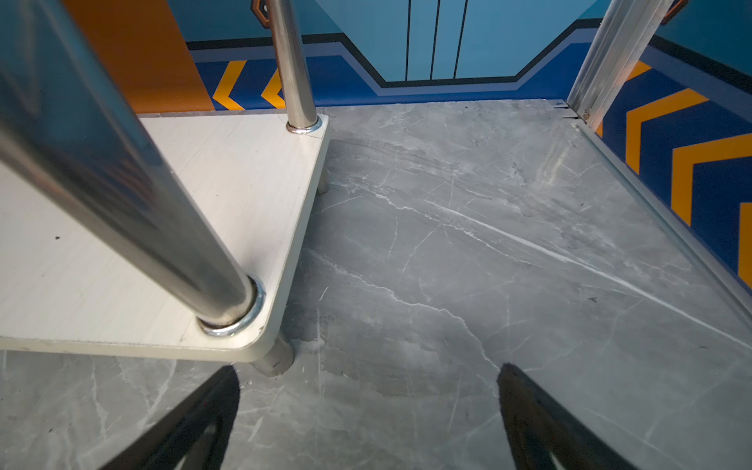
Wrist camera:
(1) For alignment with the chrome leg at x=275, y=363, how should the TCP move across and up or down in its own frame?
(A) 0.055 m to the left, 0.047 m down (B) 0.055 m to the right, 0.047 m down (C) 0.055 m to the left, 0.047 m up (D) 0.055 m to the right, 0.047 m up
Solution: (A)
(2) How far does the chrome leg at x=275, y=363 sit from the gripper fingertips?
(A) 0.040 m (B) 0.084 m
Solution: (B)
